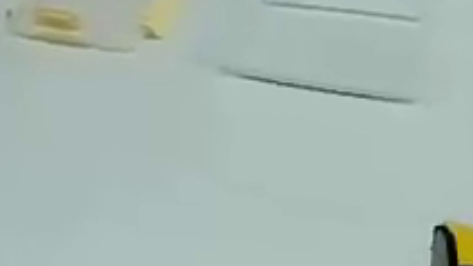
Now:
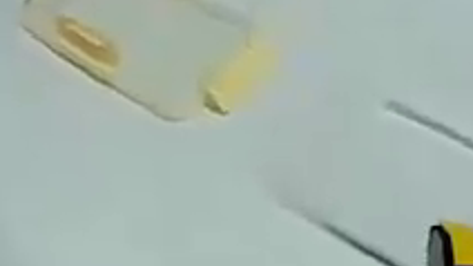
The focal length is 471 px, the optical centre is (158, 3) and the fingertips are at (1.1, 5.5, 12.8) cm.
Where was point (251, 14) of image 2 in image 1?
out of view
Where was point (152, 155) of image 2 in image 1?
[117, 71]
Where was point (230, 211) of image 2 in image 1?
[175, 84]
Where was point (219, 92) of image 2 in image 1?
[154, 25]
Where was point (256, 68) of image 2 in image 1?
[175, 5]
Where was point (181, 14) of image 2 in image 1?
out of view
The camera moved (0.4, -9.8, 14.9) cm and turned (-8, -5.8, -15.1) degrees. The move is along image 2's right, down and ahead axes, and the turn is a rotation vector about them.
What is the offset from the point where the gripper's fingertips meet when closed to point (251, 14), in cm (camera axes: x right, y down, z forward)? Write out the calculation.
Same point in image 1: out of view, so can't triangulate
Estimated depth ≈ 37.4 cm
Right of the camera = (x - centre x) · depth / focal length = (251 - 158) · 37.4 / 471 = 7.4 cm
Down from the camera = (y - centre y) · depth / focal length = (14 - 3) · 37.4 / 471 = 0.9 cm
From the fingertips = (right, down, depth) - fingertips = (7.4, 0.9, 37.4) - (1.1, 5.5, 12.8) = (6.3, -4.6, 24.6) cm
Between the fingers? no
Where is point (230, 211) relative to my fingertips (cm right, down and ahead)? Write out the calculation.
Same point in image 1: (175, 84)
Lens distortion: too large to triangulate
Estimated depth ≈ 24.4 cm
Right of the camera ≈ 4.1 cm
Down from the camera ≈ 11.7 cm
From the fingertips = (right, down, depth) - fingertips = (4.1, 11.7, 24.4) - (1.1, 5.5, 12.8) = (3.0, 6.2, 11.6) cm
Between the fingers? no
